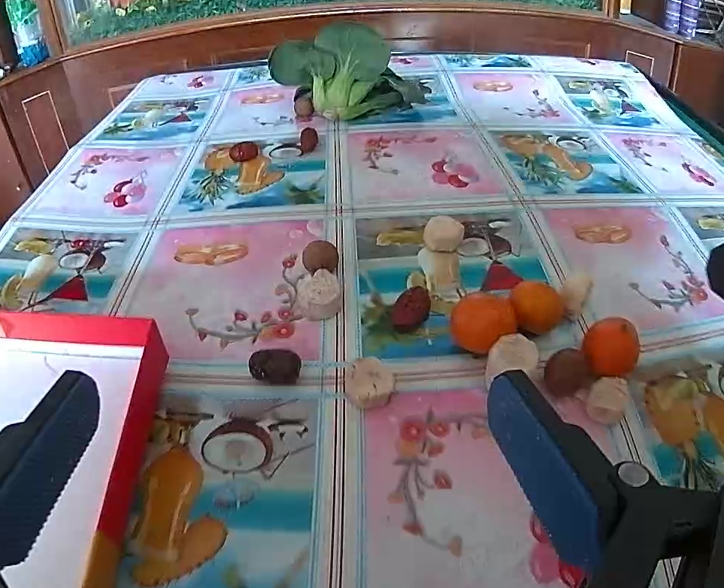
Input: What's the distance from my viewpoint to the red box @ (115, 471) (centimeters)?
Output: 15.4 centimeters
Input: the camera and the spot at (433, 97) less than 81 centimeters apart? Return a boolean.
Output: True
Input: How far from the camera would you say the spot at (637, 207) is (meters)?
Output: 0.339 meters
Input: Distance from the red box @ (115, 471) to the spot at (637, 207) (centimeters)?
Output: 40.3 centimeters
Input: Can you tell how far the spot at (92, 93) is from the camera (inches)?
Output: 45.7 inches
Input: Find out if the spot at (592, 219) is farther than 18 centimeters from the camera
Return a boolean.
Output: True
